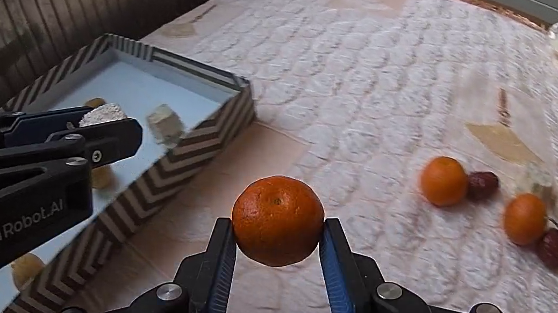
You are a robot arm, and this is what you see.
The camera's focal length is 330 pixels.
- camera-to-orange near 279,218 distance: 11 centimetres.
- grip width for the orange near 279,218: 3 centimetres.
